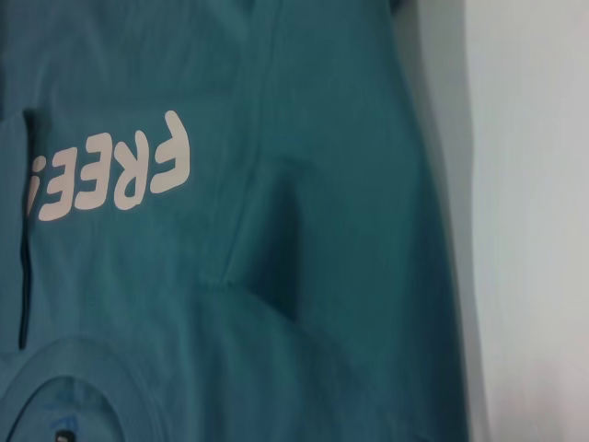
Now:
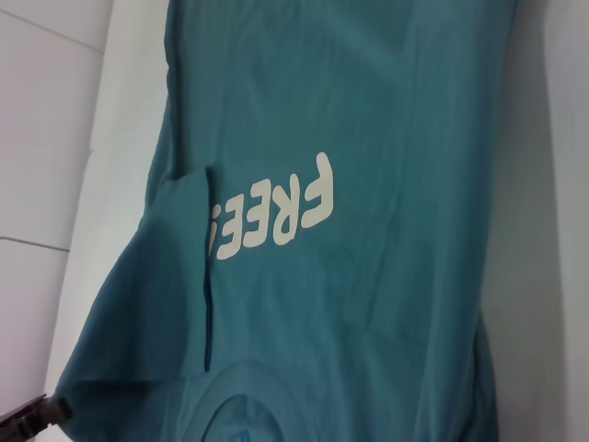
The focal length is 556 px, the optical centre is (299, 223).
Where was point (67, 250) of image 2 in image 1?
out of view
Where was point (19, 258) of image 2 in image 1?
out of view
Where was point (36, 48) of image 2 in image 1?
out of view
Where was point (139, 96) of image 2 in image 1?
out of view
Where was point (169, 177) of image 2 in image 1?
out of view
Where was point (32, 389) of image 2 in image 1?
out of view
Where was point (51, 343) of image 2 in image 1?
out of view
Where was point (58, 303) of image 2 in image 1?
out of view
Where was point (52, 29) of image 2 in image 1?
out of view
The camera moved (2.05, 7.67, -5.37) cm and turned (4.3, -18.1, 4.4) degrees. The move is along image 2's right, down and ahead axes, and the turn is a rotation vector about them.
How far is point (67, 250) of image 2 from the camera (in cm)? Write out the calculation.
Same point in image 1: out of view, so can't triangulate
Depth by eye ≈ 97.3 cm
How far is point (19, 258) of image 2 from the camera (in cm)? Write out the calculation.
Same point in image 1: out of view, so can't triangulate
Depth by eye ≈ 92.5 cm
